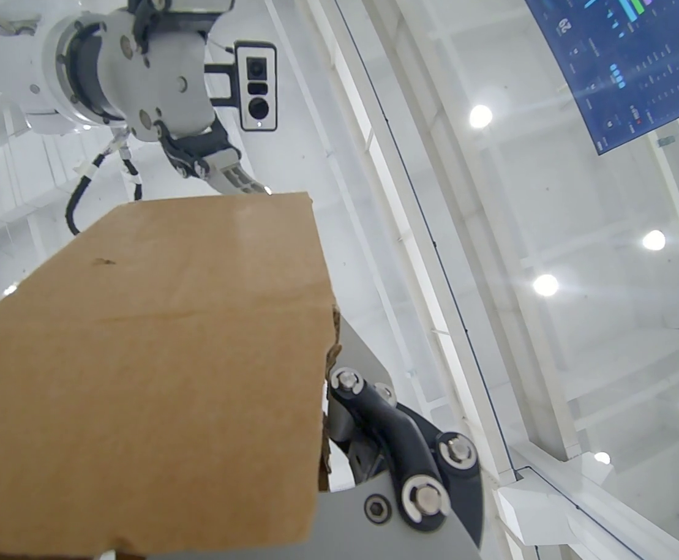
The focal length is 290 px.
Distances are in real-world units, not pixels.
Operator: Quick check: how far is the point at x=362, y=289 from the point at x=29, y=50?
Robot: approx. 4.8 metres
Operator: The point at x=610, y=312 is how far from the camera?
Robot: approx. 4.2 metres
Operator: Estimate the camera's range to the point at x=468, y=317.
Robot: approx. 4.4 metres
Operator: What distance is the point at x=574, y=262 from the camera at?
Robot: approx. 4.3 metres
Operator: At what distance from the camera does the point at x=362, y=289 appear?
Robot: approx. 4.9 metres
